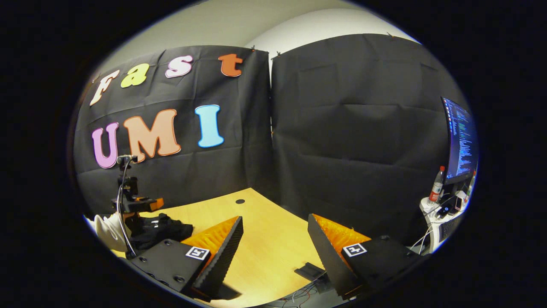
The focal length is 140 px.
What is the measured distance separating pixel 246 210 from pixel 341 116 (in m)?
0.729

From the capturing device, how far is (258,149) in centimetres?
101.4

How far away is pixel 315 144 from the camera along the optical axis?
2.718 ft

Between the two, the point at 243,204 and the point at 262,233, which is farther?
the point at 243,204

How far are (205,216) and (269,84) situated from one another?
1122 millimetres

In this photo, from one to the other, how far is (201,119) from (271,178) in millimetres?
717

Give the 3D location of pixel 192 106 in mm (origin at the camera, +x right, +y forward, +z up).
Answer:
(-463, 688, 417)

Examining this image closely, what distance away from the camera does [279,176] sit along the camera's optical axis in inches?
46.36

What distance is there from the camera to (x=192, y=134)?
72.9 cm

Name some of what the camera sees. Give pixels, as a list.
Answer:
- bottle (436, 186)
- monitor (459, 139)
- garment (164, 229)

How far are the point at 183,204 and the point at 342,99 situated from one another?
3.832 ft

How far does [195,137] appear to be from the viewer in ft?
2.443

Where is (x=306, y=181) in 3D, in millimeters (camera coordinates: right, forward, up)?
(259, 965, -111)

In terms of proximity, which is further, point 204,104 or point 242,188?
point 242,188

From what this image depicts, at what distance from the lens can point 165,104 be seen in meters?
0.580

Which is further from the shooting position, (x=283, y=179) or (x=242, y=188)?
(x=283, y=179)

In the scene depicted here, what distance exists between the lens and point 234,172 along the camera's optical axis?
932 mm

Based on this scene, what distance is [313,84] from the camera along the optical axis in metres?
0.699
